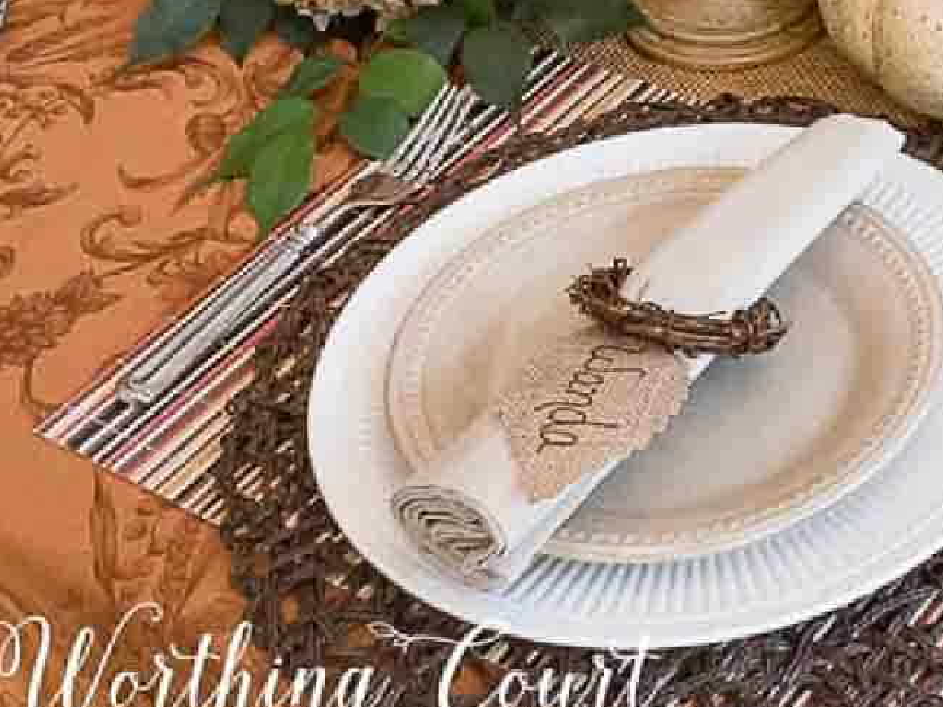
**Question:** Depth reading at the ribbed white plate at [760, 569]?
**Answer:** 1.103 m

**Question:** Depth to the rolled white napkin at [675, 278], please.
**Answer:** 1.159 m

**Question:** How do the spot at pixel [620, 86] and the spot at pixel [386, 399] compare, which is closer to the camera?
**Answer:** the spot at pixel [386, 399]

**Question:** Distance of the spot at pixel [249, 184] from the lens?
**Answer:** 1.296 m

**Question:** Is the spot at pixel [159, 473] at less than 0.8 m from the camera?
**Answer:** no

